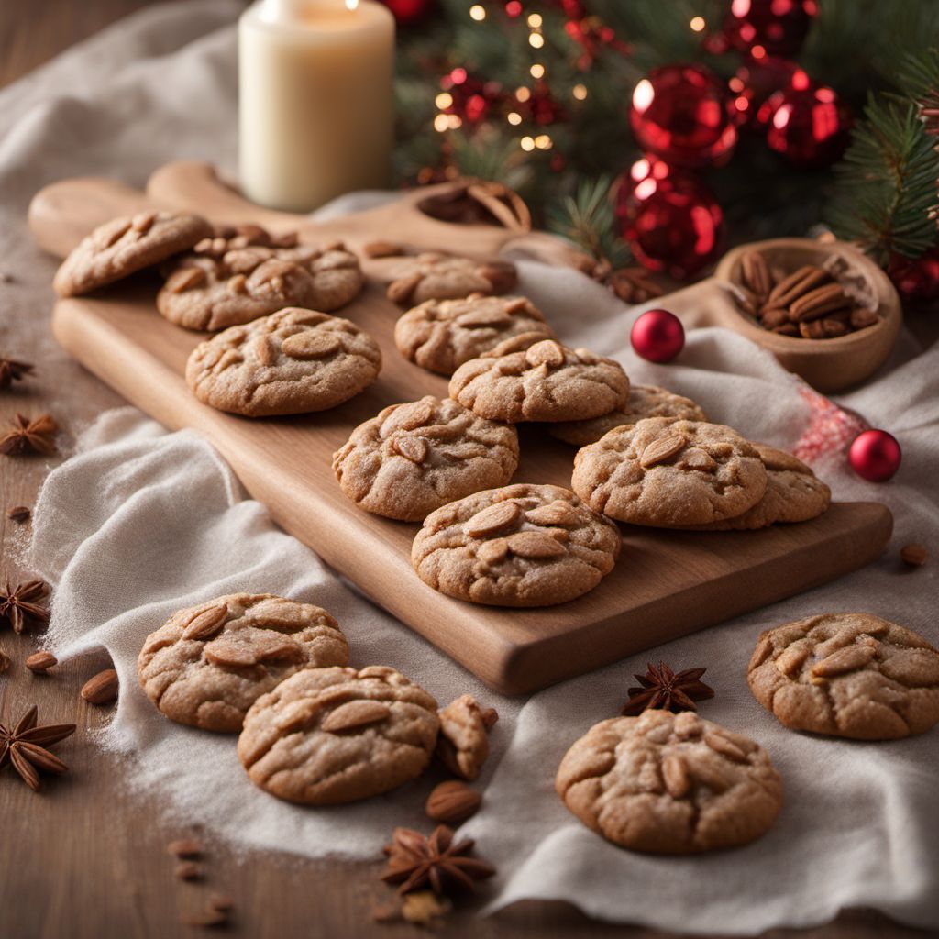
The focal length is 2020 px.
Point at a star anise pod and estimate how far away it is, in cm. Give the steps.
Location: (433, 861)
Edges: (388, 856), (495, 868)
Apparent size = sqrt((495 - 388)**2 + (868 - 856)**2) = 108 px
Real size ~ 3.4 cm
Distance from the camera = focal length * real size / apparent size = 2020 * 3.4 / 108 = 63.6 cm
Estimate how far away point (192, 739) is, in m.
0.690
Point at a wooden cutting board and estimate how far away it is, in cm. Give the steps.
Location: (379, 546)
Edges: (30, 217), (727, 618)
Apparent size = sqrt((727 - 30)**2 + (618 - 217)**2) = 804 px
Real size ~ 31.1 cm
Distance from the camera = focal length * real size / apparent size = 2020 * 31.1 / 804 = 78.1 cm
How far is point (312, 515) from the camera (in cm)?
78.1
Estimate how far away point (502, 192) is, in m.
1.044
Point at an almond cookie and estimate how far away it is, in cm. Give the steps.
Location: (670, 783)
Edges: (557, 772), (781, 796)
Apparent size = sqrt((781 - 557)**2 + (796 - 772)**2) = 225 px
Real size ~ 7.3 cm
Distance from the camera = focal length * real size / apparent size = 2020 * 7.3 / 225 = 65.5 cm
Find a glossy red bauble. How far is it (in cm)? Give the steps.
Location: (683, 115)
Edges: (640, 81), (730, 155)
Apparent size = sqrt((730 - 640)**2 + (155 - 81)**2) = 117 px
Real size ~ 5.6 cm
Distance from the camera = focal length * real size / apparent size = 2020 * 5.6 / 117 = 96.7 cm
